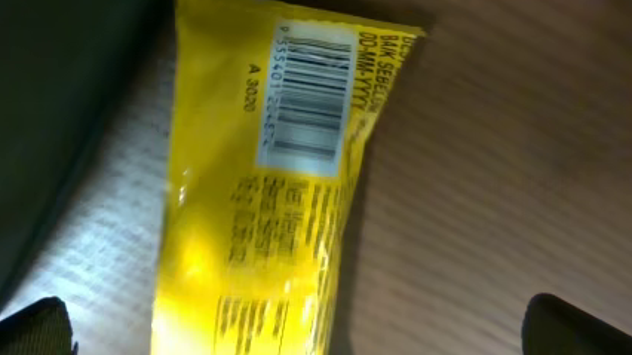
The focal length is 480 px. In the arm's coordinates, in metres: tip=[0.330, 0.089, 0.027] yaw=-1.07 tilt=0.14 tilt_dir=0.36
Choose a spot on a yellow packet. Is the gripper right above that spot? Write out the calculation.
Yellow packet: pixel (288, 69)
Where the gripper would land: (287, 281)
Offset right in the image ≈ 0.000 m
Offset up in the image ≈ 0.050 m
Image right, in the arm's axes = (cos(yaw), sin(yaw)) = (cos(-1.07), sin(-1.07)) = (0.480, -0.877)
Image up, in the arm's axes = (-sin(yaw), cos(yaw)) = (0.877, 0.480)
Move = offset right × image right + offset up × image up = 0.000 × (0.480, -0.877) + 0.050 × (0.877, 0.480) = (0.044, 0.024) m
Goal = tip + move = (0.330, 0.089) + (0.044, 0.024) = (0.374, 0.113) m
Length of the move = √(0.044² + 0.024²) = 0.050 m
Lined up (within 0.02 m)? 0.050 ≥ 0.02, so no
